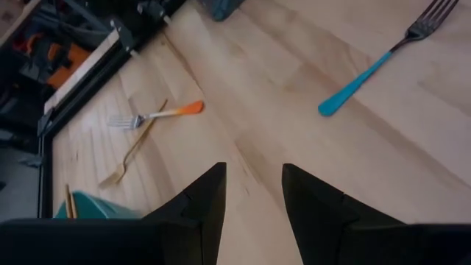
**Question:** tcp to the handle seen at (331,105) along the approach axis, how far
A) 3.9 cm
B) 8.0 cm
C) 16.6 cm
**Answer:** C) 16.6 cm

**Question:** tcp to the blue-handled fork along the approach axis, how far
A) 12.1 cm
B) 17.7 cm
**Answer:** B) 17.7 cm

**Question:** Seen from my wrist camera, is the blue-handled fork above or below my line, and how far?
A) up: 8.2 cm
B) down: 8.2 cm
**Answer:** A) up: 8.2 cm

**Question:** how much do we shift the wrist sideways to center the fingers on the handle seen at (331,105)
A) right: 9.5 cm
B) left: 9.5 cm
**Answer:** A) right: 9.5 cm

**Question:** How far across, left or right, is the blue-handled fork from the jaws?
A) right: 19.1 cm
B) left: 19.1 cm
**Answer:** A) right: 19.1 cm

